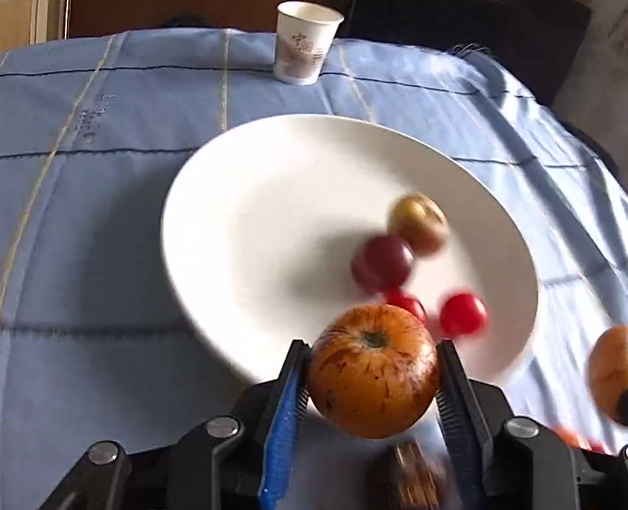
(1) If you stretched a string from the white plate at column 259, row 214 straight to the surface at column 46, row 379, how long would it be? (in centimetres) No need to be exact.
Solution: 18 centimetres
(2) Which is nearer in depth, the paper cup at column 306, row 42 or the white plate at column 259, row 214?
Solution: the white plate
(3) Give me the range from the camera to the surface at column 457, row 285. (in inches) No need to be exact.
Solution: 11 inches
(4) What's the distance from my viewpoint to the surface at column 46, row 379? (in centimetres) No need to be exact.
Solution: 18 centimetres
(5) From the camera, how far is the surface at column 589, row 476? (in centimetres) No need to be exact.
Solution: 6 centimetres
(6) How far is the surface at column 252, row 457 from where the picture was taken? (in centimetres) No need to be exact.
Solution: 7 centimetres
